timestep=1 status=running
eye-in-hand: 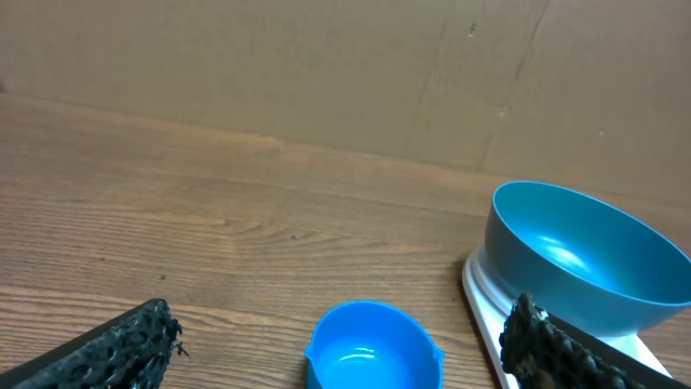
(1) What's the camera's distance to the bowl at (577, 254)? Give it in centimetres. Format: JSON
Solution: {"value_cm": 36.9}
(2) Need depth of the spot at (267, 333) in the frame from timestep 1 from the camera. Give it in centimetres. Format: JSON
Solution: {"value_cm": 27.5}
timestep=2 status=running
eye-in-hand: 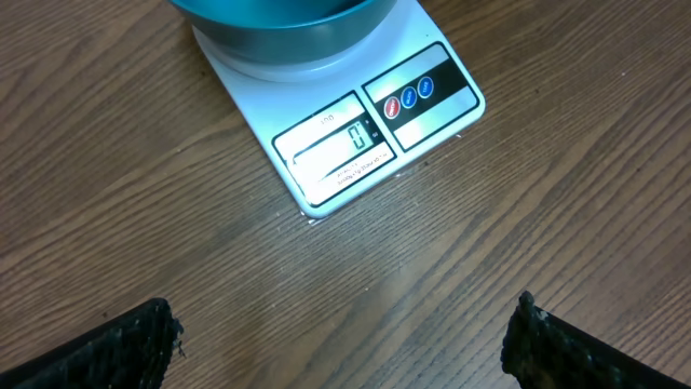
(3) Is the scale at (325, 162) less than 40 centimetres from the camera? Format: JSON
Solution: {"value": true}
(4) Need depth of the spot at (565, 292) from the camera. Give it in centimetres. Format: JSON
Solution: {"value_cm": 23.9}
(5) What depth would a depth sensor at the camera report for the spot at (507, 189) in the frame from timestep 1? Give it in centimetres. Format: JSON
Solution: {"value_cm": 35.5}
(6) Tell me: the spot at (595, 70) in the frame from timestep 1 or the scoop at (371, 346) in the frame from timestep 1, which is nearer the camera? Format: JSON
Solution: {"value": "scoop at (371, 346) in the frame from timestep 1"}
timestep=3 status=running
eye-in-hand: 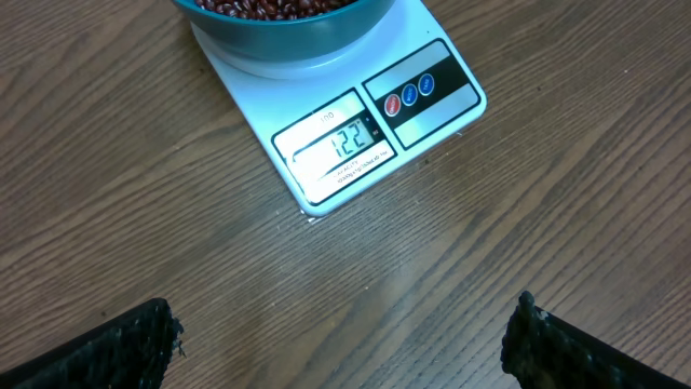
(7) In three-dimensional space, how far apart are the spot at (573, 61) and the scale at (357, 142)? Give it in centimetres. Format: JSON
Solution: {"value_cm": 18.5}
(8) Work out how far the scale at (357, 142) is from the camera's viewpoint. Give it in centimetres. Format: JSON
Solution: {"value_cm": 23.5}
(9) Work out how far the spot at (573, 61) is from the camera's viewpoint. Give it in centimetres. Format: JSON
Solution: {"value_cm": 26.8}
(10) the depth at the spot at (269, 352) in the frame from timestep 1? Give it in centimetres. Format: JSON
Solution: {"value_cm": 26.1}
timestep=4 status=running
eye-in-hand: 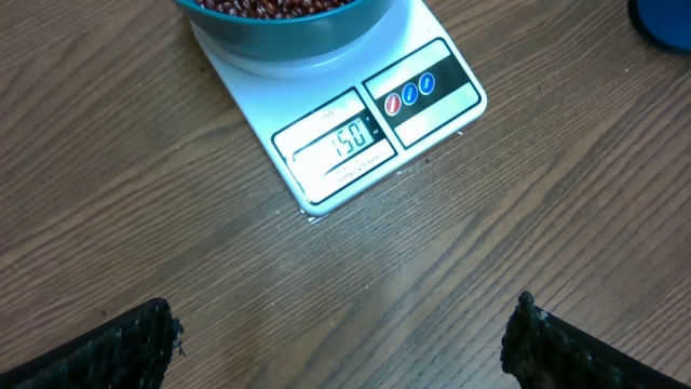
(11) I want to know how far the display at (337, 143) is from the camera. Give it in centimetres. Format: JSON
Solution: {"value_cm": 23.5}
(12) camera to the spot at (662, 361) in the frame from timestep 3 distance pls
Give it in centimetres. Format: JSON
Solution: {"value_cm": 23.1}
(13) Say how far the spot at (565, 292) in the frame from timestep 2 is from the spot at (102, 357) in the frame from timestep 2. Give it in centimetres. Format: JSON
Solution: {"value_cm": 26.4}
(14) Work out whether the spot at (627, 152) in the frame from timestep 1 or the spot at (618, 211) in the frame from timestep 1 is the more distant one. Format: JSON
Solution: {"value": "spot at (627, 152) in the frame from timestep 1"}
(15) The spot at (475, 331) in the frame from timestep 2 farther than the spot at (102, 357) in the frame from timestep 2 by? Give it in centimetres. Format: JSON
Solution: {"value_cm": 16.4}
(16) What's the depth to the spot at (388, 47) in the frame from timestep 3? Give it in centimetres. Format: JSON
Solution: {"value_cm": 24.3}
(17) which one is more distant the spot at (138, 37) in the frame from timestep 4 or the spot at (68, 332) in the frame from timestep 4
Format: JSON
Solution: {"value": "spot at (138, 37) in the frame from timestep 4"}
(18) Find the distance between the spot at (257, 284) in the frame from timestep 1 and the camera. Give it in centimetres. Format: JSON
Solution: {"value_cm": 31.5}
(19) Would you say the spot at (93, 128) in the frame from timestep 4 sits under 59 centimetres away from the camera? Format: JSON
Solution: {"value": true}
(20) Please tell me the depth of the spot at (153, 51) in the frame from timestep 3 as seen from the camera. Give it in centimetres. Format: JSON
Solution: {"value_cm": 26.3}
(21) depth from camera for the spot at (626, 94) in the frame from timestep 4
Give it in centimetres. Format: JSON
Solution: {"value_cm": 26.4}
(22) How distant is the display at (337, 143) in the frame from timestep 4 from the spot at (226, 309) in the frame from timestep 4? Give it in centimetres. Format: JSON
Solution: {"value_cm": 13.3}
